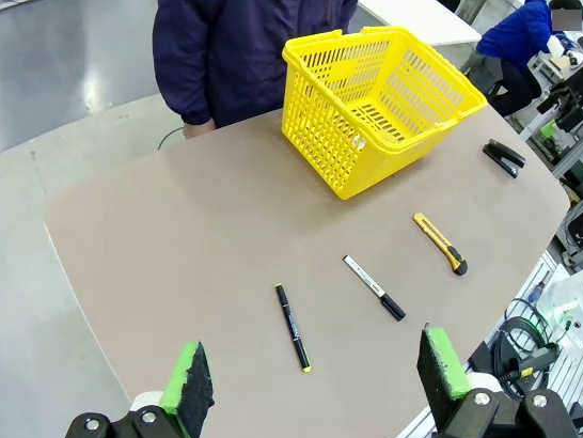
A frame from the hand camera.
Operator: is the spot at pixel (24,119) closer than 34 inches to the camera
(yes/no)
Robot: no
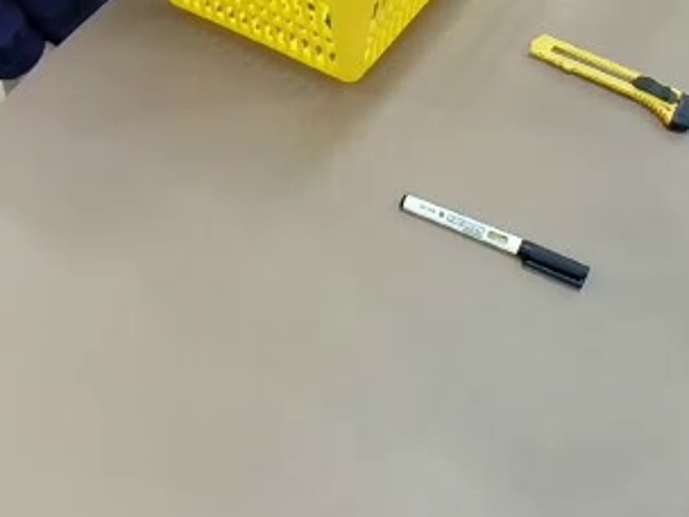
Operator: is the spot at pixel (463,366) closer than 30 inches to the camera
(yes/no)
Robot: yes
